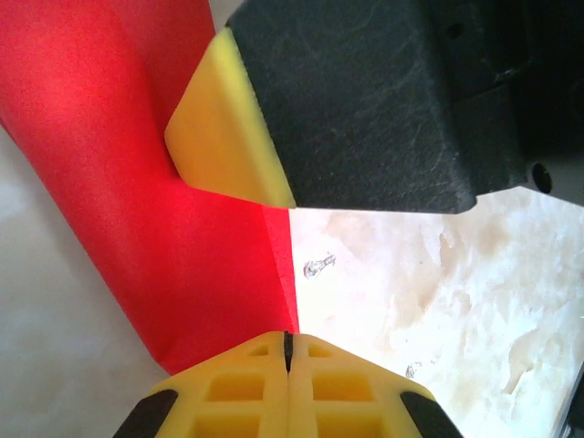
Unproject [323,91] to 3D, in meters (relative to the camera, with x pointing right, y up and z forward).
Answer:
(0.007, 0.023, 0.064)

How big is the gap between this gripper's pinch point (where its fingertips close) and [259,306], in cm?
2.3

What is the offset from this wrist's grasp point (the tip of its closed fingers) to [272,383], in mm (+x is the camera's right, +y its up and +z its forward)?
(-3, 4, -27)

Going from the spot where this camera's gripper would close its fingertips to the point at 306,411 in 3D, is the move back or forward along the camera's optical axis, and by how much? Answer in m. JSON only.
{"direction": "back", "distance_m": 0.036}

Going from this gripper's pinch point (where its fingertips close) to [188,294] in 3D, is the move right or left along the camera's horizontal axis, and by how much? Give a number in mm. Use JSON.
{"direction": "left", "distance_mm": 28}

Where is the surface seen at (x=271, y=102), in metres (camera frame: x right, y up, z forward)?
(-0.003, 0.022, 0.067)

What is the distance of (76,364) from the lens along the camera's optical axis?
86 mm

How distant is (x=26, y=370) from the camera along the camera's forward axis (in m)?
0.08

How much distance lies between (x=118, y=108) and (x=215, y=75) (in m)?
0.04

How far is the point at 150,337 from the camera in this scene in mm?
94

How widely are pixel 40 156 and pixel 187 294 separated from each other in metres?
0.05

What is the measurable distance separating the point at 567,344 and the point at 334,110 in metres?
0.28

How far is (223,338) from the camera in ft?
0.35

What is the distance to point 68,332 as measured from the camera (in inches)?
3.36

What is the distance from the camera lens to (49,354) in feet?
0.27

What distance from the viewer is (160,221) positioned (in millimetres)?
96

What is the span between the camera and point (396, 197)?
6.8 centimetres

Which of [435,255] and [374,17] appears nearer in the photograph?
[374,17]

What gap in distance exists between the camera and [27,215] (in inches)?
3.18

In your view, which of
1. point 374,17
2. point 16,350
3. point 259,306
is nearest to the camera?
point 374,17

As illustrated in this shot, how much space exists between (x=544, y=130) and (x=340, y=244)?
0.252 feet

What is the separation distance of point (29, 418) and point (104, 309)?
2.8 centimetres

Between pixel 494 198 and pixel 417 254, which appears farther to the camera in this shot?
pixel 494 198

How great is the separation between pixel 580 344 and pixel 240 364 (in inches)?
11.69

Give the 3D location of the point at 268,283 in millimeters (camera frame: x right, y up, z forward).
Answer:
(-6, -20, 115)

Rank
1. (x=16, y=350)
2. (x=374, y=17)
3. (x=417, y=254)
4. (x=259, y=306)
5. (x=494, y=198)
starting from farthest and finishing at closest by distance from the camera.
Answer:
(x=494, y=198) > (x=417, y=254) > (x=259, y=306) > (x=16, y=350) > (x=374, y=17)

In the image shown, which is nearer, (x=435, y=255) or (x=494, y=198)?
(x=435, y=255)
